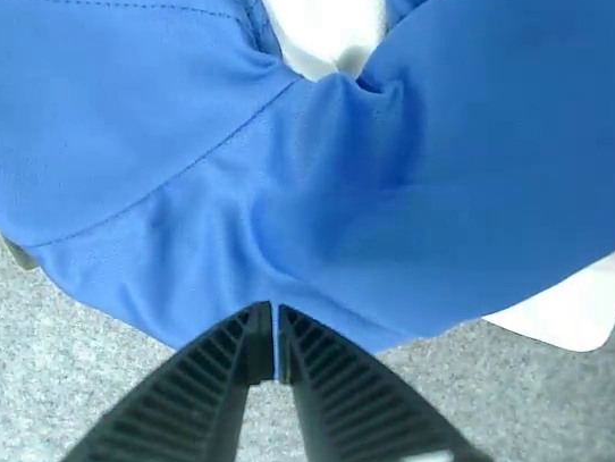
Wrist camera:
**Compute the norm of the vector from point 267,276 to point 597,252. Use centimetres.**
approximately 10.1 cm

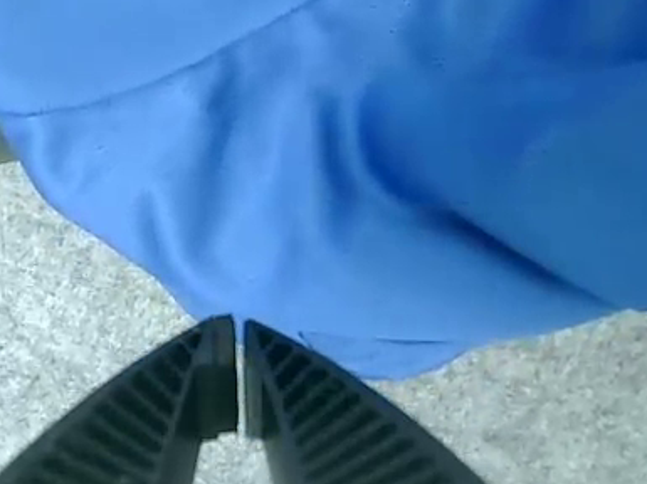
**Compute the norm of the vector from point 323,69 to point 195,410. Use centimetres.**
approximately 7.9 cm

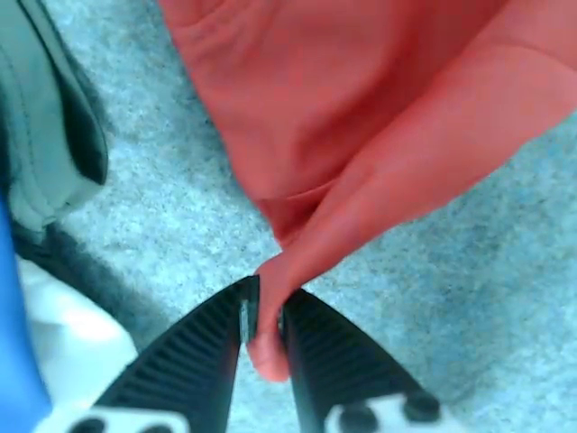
**Compute the norm of the vector from point 315,368 to point 564,343. Use centimetres.**
approximately 15.1 cm

